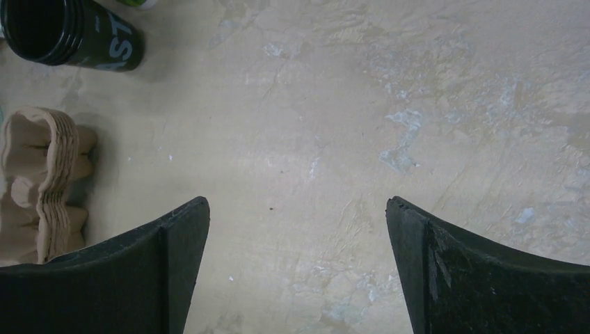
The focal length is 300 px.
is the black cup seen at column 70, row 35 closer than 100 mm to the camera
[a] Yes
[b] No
[b]
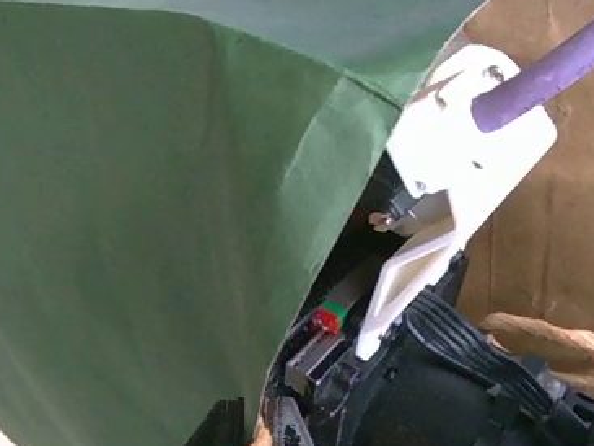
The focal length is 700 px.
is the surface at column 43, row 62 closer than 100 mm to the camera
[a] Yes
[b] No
[b]
